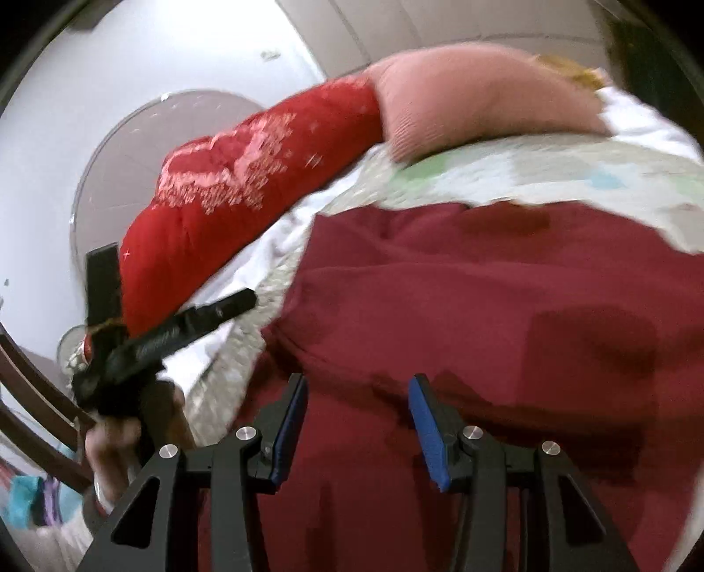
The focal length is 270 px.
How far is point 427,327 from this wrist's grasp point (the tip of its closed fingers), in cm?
6.5

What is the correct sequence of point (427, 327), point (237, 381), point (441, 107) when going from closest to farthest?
point (427, 327) < point (237, 381) < point (441, 107)

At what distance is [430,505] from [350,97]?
2.145ft

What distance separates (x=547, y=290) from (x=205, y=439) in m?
0.307

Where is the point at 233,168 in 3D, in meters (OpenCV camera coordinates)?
(-0.205, -0.247, 0.388)

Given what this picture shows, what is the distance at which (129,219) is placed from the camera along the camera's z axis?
0.884 meters

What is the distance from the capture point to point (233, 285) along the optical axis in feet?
1.256

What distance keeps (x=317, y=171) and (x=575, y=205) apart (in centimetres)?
40.7

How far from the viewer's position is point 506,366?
12.8 cm

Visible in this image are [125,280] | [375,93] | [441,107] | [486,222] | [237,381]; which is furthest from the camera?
[375,93]

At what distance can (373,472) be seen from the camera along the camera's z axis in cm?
13.6

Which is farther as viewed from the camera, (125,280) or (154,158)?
(154,158)

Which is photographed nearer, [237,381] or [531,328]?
[531,328]

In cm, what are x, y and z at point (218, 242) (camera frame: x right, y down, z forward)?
(-21.2, -11.0, 38.3)

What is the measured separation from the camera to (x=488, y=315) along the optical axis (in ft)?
0.492

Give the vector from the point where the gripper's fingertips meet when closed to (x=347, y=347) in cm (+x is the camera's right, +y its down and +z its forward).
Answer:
(-0.5, -1.2, 5.6)

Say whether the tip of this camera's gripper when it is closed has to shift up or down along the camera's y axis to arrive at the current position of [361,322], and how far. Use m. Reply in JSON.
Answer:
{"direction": "up", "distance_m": 0.029}

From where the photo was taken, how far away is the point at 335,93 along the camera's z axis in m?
0.453

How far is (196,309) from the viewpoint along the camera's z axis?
15.8cm

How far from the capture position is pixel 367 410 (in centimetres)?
16.3

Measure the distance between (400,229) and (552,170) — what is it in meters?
0.209

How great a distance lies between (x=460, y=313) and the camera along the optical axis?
0.160 metres

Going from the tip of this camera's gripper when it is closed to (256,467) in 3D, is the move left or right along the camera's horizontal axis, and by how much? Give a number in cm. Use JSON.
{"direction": "left", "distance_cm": 2.9}

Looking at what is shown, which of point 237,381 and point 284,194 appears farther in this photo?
point 284,194

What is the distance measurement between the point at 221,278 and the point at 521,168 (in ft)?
1.529

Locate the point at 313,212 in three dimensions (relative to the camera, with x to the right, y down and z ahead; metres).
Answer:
(-0.061, -0.157, 0.406)

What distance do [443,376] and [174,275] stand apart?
406 millimetres
